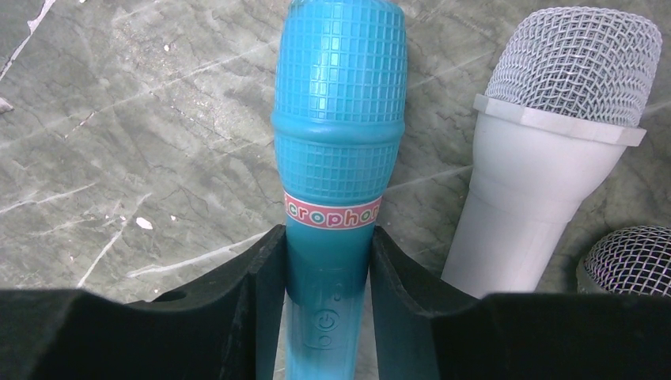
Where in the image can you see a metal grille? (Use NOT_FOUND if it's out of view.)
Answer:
x=629, y=261
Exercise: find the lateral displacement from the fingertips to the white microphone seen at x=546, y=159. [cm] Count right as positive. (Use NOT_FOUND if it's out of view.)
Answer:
6.7
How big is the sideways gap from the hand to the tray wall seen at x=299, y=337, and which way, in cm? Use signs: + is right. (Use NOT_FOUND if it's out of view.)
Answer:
NOT_FOUND
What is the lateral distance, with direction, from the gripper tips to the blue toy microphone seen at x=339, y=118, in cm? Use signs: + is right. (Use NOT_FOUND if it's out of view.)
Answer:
0.5
